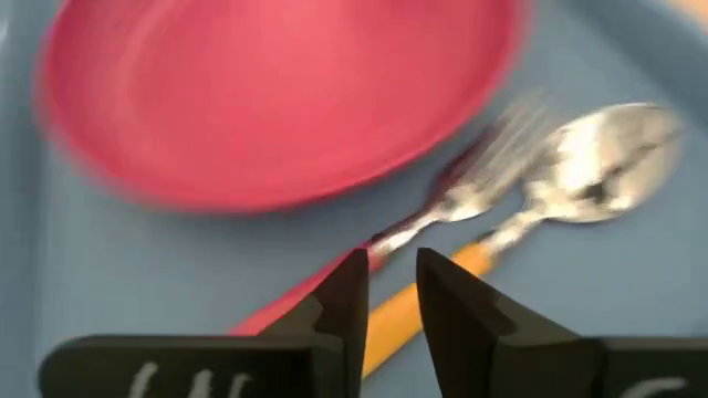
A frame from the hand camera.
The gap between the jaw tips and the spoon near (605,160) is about 12 centimeters.
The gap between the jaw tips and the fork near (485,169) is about 8 centimeters.
